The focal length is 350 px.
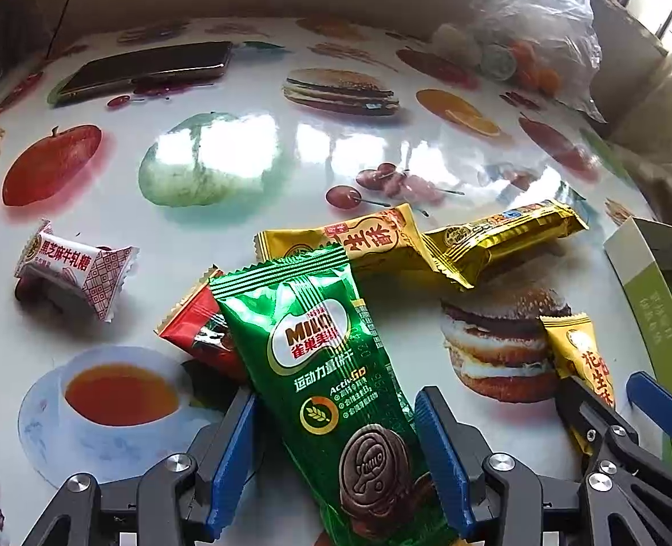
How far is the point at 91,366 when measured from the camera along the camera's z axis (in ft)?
0.374

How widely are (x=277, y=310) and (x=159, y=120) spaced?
0.182m

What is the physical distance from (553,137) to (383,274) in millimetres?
292

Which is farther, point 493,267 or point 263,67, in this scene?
point 263,67

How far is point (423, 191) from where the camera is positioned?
0.200 metres

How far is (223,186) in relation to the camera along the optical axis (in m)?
0.176

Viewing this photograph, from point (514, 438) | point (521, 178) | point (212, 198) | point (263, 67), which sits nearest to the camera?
point (514, 438)

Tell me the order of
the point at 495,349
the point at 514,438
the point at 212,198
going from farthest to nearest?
the point at 212,198 > the point at 495,349 > the point at 514,438

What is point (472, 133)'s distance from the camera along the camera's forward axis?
257mm

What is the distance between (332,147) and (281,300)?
130 mm

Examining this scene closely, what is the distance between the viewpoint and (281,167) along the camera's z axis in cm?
19.1

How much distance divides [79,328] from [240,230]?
0.288 ft

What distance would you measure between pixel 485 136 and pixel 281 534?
0.299 meters

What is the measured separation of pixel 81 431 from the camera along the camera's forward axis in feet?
0.325

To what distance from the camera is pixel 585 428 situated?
11.2 centimetres

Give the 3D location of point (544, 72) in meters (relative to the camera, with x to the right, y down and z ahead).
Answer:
(0.267, -0.268, 0.344)

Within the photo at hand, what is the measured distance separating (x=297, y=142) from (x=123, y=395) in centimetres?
16.9

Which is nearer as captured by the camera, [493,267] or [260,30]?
[493,267]

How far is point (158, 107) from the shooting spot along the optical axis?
0.214 metres

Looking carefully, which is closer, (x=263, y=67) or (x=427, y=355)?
(x=427, y=355)

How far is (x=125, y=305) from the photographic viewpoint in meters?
0.131

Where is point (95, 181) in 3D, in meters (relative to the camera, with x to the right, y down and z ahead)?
(-0.140, -0.057, 0.167)

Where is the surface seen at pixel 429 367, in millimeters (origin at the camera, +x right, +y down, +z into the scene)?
(39, 39, 140)
